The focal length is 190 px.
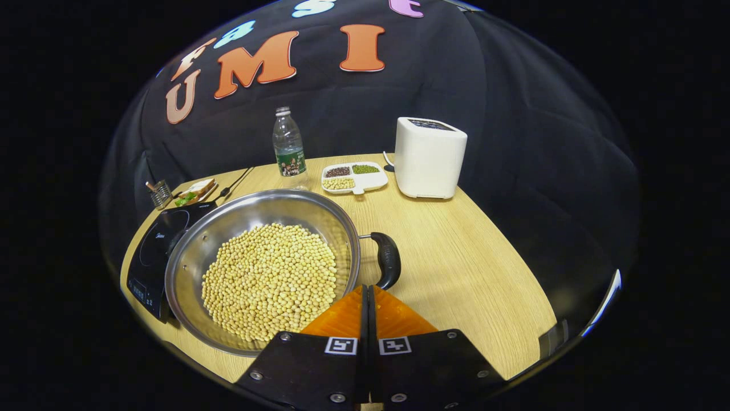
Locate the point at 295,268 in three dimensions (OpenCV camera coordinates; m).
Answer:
(-0.092, 0.086, 0.217)

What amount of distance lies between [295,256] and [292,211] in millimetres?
85

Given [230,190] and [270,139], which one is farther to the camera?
[270,139]

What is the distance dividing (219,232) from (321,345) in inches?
11.12

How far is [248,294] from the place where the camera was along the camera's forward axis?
0.172m

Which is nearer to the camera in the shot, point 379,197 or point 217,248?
point 217,248

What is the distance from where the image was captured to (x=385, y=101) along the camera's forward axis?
0.550 m

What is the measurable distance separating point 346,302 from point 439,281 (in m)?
0.146

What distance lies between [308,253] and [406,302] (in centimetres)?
14.8

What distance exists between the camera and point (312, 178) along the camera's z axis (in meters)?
0.458

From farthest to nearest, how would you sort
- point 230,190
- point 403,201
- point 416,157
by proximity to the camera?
point 230,190
point 403,201
point 416,157

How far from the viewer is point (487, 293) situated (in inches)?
6.98

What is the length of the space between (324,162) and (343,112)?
0.230 metres

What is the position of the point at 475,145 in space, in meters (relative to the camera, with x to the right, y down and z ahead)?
(0.459, -0.308, 0.627)

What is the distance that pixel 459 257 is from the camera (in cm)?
23.5

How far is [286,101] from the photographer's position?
0.492 meters

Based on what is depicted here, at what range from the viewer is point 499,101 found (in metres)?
0.441

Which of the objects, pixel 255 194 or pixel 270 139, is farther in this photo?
pixel 270 139

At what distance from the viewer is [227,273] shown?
19.2 centimetres

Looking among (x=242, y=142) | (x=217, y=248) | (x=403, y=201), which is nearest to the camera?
(x=217, y=248)

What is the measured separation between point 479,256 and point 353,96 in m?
0.643

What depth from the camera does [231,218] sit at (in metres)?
0.247

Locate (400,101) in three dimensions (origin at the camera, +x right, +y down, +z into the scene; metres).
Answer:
(0.126, -0.446, 0.551)
